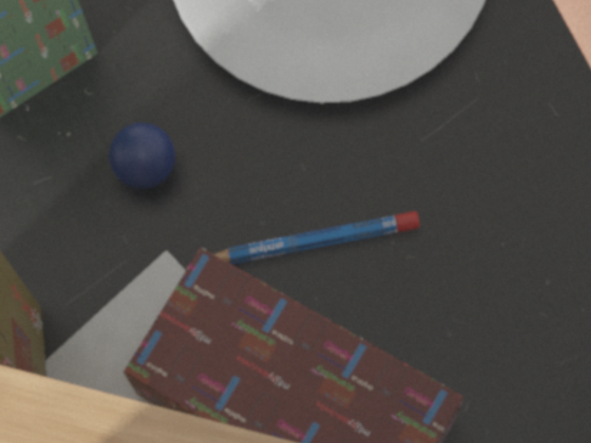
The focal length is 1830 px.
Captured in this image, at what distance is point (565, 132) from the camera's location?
1194 mm

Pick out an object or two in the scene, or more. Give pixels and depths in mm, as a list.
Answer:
- ball (142, 155): 1155 mm

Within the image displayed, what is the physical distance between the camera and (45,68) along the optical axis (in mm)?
1185

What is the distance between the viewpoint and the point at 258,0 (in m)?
1.221

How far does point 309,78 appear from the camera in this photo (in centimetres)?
119.5

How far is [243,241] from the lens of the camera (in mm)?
1180

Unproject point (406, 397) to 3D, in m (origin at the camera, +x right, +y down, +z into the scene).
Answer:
(0.065, 0.103, 1.071)

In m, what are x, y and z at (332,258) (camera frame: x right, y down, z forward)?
(0.023, 0.024, 1.176)

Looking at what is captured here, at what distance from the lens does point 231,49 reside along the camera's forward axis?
1.201 m

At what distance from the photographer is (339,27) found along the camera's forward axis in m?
1.214

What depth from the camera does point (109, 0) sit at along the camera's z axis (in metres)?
1.229
